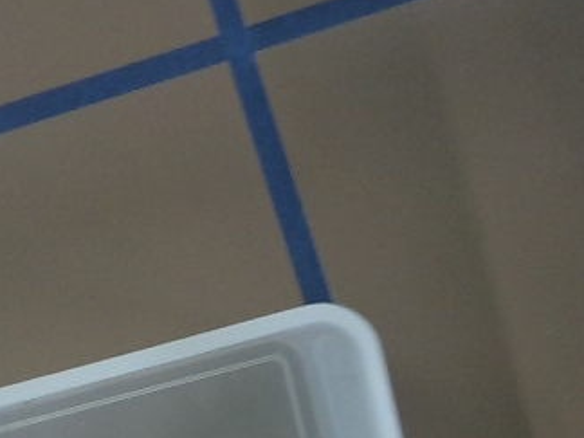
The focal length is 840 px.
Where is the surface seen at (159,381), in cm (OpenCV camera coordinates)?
(-4.5, 5.6, 28.3)

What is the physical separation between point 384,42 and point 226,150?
68 millimetres

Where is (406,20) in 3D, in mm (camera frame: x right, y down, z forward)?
(40, -70, 303)

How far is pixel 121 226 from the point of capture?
283mm

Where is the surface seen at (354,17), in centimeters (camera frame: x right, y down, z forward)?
(2.2, -7.1, 30.1)

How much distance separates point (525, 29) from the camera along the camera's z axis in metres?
0.308

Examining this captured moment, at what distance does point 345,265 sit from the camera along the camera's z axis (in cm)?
29.1

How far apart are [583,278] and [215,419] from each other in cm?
13.9

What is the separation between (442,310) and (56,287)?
0.436 ft

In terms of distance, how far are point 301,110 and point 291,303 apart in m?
0.068

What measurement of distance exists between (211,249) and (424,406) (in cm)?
9.1

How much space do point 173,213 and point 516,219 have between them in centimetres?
12.0

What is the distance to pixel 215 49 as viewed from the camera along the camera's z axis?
0.296m

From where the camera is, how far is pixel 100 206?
283 mm

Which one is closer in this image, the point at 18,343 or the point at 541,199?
the point at 18,343

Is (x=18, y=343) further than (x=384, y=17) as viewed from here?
No

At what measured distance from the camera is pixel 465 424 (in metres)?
0.292

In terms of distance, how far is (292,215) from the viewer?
29.1cm

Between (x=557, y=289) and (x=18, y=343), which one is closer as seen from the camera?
(x=18, y=343)

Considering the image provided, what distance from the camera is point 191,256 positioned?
11.21 inches

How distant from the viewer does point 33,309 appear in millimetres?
279
